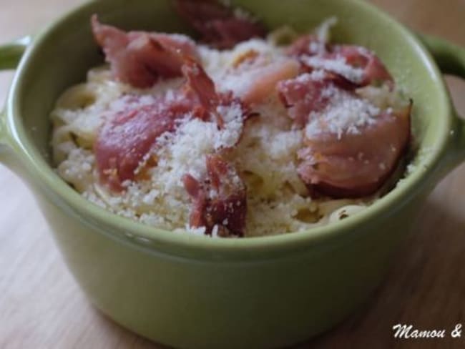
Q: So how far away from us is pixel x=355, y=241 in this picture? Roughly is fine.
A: about 28 cm
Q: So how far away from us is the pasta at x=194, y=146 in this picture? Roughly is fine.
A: about 30 cm
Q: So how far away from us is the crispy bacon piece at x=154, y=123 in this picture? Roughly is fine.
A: about 31 cm
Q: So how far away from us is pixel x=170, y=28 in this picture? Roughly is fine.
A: about 37 cm
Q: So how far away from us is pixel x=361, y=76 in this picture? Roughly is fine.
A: about 33 cm
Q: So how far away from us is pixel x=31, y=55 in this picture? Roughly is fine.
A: about 32 cm
